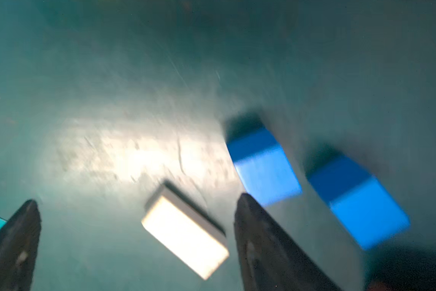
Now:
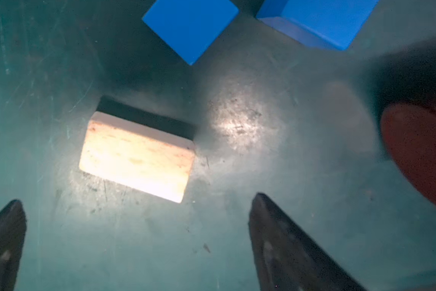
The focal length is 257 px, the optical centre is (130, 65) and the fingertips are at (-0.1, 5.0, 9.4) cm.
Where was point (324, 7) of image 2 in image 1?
[360, 216]
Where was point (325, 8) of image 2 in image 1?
[360, 217]
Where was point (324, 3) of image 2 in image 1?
[361, 213]
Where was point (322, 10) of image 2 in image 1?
[357, 217]
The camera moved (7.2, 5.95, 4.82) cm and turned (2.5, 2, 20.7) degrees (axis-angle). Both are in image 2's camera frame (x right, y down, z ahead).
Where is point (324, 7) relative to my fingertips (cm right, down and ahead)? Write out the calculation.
Same point in image 1: (360, 216)
Lens distortion: small, but non-square pixels can throw off triangulation
Estimated depth ≈ 10.4 cm
Right of the camera ≈ 7.9 cm
Down from the camera ≈ -2.2 cm
Offset = (right, down, depth) − fingertips = (7.9, -2.2, 10.4) − (-0.1, 5.0, 9.4) = (8.0, -7.2, 1.0) cm
Would the fingertips close on that exact spot? no
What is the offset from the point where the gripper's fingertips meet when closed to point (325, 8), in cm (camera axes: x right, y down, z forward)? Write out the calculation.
Same point in image 1: (360, 217)
Lens distortion: small, but non-square pixels can throw off triangulation
Estimated depth ≈ 10.4 cm
Right of the camera ≈ 7.9 cm
Down from the camera ≈ -2.1 cm
Offset = (right, down, depth) − fingertips = (7.9, -2.1, 10.4) − (-0.1, 5.0, 9.4) = (8.0, -7.1, 1.0) cm
Would the fingertips close on that exact spot? no
